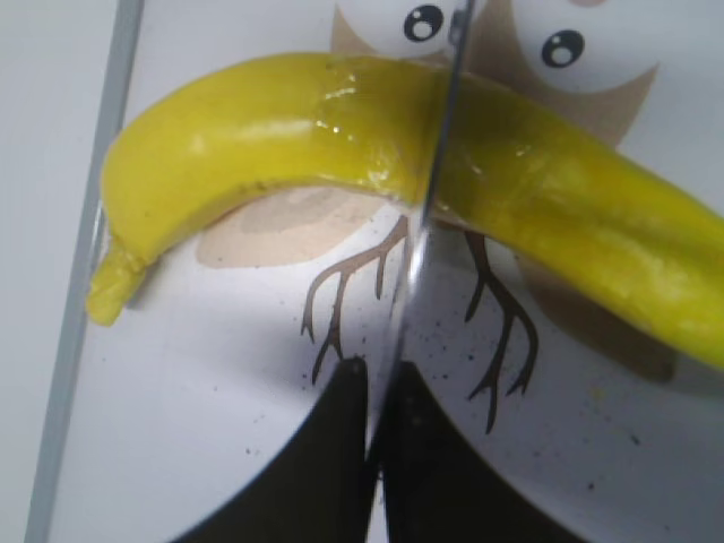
Q: Identify whichever of the spot at (462, 315) and the spot at (626, 302) lies farther from the camera.
A: spot at (462, 315)
Q: Report the depth value at the spot at (213, 339). Report lengths in cm. Just the number.
A: 16.3
Q: I need the actual distance from the spot at (437, 199) to the spot at (522, 177), not the on-screen one. Report lengths in cm. Just the number.
A: 1.8
Q: How far away does the spot at (437, 199) sit from the point where this was shot? Report lengths in cm. Just the number.
A: 12.0
Q: What's the camera's distance to the spot at (522, 177)? Report lengths in cm. Just the number.
A: 11.7
Q: Find the distance between the spot at (69, 65) and the camera. Report lengths in cm. Just the number.
A: 16.1
Q: how far between the spot at (462, 315) and the spot at (213, 339)
Report lengths in cm. Just the number.
A: 7.2
Q: Based on this photo, what's the distance between the spot at (69, 65) and the spot at (95, 72)? Report lengths in cm. Just the number.
A: 0.8
